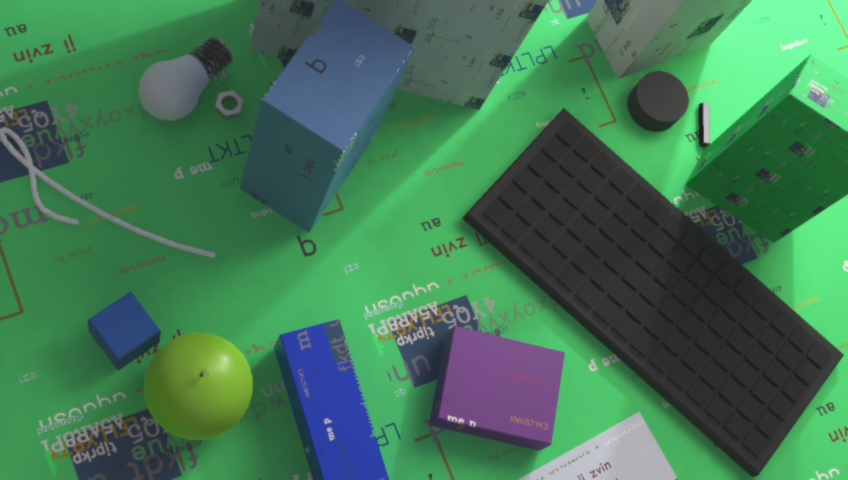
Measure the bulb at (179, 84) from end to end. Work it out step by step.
True size ≈ 7.9 cm
Edges: (142, 104), (232, 58)
Size in the image = √((232 - 142)² + (104 - 58)²) = 101 px
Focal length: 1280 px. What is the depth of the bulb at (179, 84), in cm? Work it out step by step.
Depth = focal length × true size / size in the image = 1280 × 7.9 / 101 = 100.1 cm
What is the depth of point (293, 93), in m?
0.82
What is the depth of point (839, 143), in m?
0.91
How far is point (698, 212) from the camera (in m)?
1.05
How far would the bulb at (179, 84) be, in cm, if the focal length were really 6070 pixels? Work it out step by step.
Depth = focal length × true size / size in the image = 6070 × 7.9 / 101 = 474.8 cm
